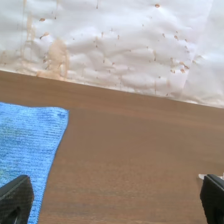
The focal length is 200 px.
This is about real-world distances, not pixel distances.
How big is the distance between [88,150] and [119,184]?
0.283 feet

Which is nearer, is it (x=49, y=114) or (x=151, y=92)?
(x=49, y=114)

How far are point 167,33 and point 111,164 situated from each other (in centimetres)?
39.6

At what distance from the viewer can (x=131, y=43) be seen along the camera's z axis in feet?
1.838

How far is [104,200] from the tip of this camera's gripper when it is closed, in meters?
0.205

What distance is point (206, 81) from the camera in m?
0.620

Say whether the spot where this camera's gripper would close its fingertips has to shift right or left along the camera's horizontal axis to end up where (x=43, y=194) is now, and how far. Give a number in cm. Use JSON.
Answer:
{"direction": "left", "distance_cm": 9.2}

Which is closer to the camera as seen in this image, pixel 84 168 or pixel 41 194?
pixel 41 194

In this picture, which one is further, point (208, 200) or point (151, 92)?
point (151, 92)

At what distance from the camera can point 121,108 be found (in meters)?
0.522

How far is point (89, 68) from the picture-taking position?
591mm

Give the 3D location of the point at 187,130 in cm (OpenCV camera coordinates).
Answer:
(18.2, 4.5, 49.0)

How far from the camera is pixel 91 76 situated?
0.602 meters

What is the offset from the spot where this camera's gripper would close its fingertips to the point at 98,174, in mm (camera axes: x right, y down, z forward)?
(-22, 63, 224)

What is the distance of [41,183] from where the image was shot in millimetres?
283

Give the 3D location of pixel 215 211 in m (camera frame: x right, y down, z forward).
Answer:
(0.041, 0.039, 0.079)

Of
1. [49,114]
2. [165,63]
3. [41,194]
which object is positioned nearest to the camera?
[41,194]

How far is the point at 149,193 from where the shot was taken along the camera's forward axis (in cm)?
30.6

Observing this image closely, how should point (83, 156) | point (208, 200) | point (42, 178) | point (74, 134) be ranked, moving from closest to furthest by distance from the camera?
point (208, 200)
point (42, 178)
point (83, 156)
point (74, 134)

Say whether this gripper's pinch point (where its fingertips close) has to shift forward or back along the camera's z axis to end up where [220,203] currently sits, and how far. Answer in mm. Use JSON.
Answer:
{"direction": "back", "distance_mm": 22}

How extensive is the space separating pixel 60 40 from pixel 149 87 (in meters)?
0.291

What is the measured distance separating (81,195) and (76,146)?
0.102 meters

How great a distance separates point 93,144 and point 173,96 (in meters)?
0.363

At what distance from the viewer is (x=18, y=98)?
1.535 ft

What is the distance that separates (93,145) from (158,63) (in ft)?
1.121

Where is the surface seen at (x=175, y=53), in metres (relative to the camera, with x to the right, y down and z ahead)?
(0.181, -0.167, 0.577)

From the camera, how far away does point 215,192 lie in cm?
8.0
